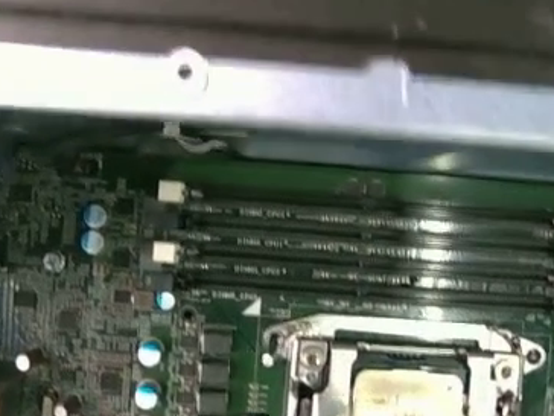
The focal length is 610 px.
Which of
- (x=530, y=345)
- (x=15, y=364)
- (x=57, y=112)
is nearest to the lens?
(x=57, y=112)

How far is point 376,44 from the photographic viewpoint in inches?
2.75

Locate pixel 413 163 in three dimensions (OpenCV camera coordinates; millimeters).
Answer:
(46, -15, 215)

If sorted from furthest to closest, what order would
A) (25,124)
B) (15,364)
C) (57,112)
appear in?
1. (15,364)
2. (25,124)
3. (57,112)

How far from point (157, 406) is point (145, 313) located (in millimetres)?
34

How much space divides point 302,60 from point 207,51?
0.035 ft

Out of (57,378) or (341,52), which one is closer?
(341,52)

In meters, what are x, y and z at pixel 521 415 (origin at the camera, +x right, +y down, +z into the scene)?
(0.088, 0.076, 0.231)

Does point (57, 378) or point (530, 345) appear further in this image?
point (530, 345)

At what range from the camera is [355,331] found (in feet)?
0.724

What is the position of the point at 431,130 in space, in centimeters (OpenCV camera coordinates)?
(1.7, -0.9, 7.1)

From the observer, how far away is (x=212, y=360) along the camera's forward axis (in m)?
0.212

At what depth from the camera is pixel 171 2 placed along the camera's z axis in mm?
66

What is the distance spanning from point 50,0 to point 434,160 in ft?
0.528

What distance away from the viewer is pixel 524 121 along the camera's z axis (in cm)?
7.2

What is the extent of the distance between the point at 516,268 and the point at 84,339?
157 mm

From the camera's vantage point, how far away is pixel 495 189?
8.95 inches

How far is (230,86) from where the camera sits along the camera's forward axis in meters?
0.068

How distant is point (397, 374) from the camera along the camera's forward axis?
8.51 inches

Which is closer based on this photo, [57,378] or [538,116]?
[538,116]

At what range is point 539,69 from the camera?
7.2 cm

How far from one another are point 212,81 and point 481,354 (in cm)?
18.5

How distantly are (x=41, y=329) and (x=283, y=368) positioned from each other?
0.288 ft
